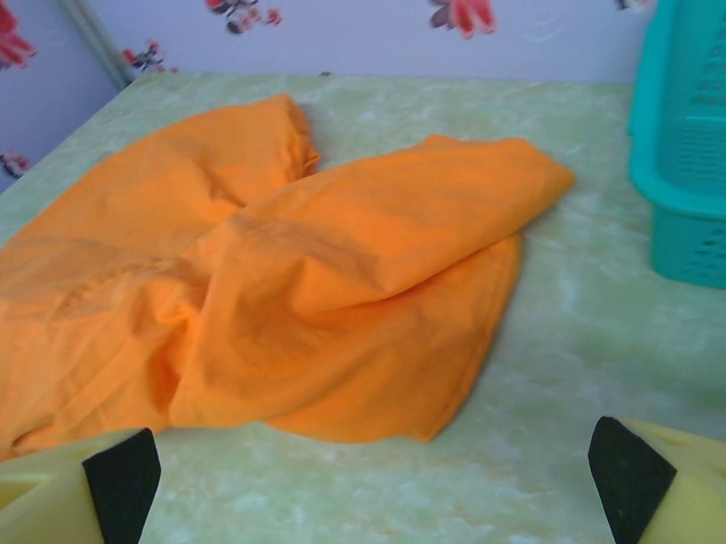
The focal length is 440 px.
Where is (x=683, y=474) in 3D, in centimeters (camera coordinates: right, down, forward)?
(4.9, 3.1, 6.8)

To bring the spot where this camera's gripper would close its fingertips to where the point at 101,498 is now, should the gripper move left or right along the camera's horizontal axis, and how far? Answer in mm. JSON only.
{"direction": "left", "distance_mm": 48}

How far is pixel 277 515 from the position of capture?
275 mm

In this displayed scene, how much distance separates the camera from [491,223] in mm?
336

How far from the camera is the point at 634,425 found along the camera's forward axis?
8.5cm

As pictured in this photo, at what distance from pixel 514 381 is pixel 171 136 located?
473 millimetres

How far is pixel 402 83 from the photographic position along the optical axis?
1.819ft

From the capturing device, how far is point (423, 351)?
287mm

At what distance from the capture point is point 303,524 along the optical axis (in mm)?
270

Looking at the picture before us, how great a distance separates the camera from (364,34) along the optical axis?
54.0 centimetres

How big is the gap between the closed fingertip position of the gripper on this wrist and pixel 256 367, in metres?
0.188

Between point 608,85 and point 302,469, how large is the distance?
482mm

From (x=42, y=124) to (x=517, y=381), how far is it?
778mm

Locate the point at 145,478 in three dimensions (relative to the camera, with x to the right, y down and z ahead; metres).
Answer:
(-0.045, 0.043, 0.090)

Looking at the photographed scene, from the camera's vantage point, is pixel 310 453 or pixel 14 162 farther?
pixel 14 162

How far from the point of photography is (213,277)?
0.936ft

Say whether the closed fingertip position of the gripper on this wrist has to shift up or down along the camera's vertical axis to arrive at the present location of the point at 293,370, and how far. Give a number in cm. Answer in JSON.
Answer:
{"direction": "down", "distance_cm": 2.4}

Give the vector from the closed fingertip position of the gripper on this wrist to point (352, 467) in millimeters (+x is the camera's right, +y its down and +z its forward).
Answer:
(-11, 89, 191)

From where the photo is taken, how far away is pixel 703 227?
0.251 meters

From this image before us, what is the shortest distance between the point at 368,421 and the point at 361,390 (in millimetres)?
19

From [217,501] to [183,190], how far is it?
0.307 metres

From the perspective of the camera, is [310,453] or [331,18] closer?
[310,453]

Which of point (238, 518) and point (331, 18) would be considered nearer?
point (238, 518)

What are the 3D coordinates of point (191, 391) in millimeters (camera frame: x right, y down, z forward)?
(-101, 68, 253)

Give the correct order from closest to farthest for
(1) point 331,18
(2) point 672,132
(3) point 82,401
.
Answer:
(3) point 82,401, (2) point 672,132, (1) point 331,18

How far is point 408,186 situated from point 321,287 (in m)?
0.135

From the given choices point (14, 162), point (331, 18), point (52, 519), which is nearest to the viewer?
point (52, 519)
